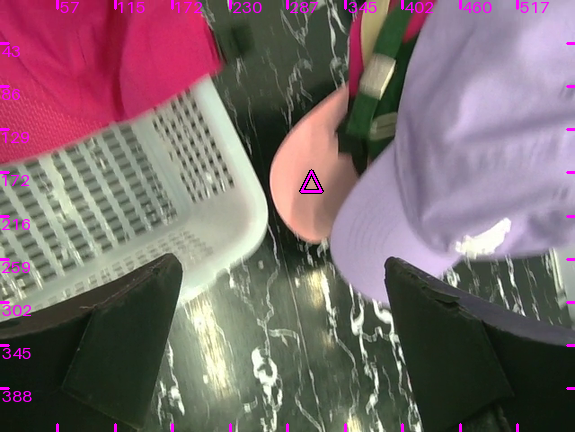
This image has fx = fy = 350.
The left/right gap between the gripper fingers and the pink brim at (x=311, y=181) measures 2 cm right.
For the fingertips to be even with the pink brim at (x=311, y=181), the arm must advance 15 cm.
